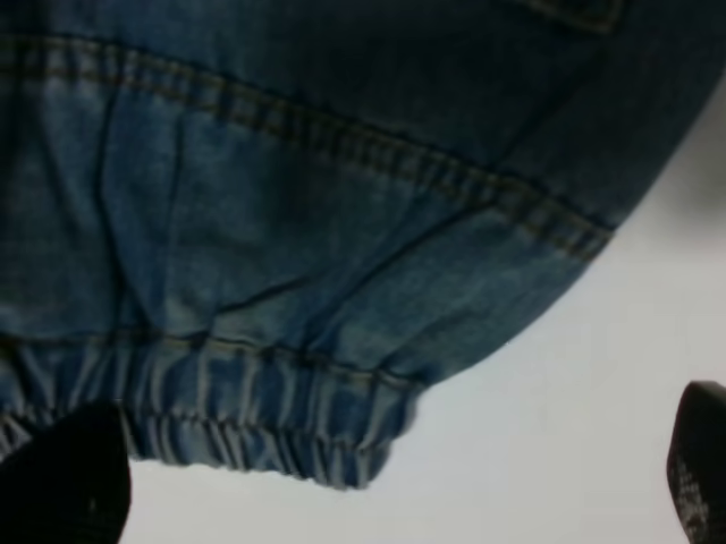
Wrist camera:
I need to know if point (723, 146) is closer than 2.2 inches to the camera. No.
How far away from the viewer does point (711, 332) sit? 5.9 inches.
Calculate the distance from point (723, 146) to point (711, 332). 1.6 inches.
